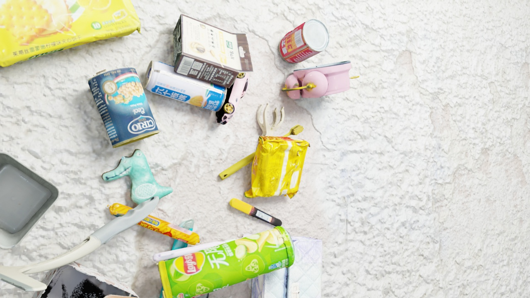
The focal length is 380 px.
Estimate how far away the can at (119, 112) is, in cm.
59.5
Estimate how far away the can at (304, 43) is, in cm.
77.2
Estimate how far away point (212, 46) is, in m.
0.640
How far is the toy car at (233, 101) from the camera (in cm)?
70.5
